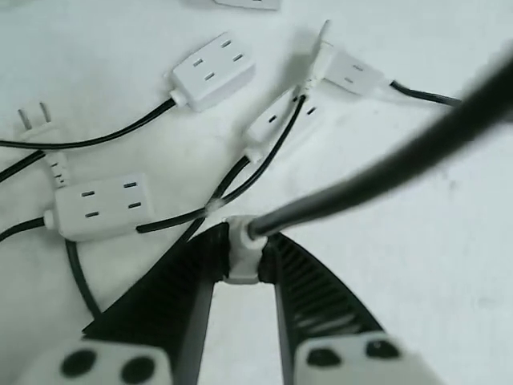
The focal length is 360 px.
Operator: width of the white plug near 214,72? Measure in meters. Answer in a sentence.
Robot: The true width of the white plug near 214,72 is 0.033 meters.
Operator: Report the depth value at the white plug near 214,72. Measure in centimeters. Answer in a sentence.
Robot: The range from the camera to the white plug near 214,72 is 22.9 centimeters.
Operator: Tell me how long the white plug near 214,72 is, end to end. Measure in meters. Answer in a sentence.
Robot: The longest visible dimension of the white plug near 214,72 is 0.057 meters.
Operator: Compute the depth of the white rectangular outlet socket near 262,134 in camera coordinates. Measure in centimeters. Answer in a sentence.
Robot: The white rectangular outlet socket near 262,134 has a depth from the camera of 22.0 centimeters.
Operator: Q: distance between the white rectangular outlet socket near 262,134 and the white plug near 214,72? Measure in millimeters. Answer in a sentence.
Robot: In the real scene, the white rectangular outlet socket near 262,134 and the white plug near 214,72 are separated by 51 millimeters, point to point.
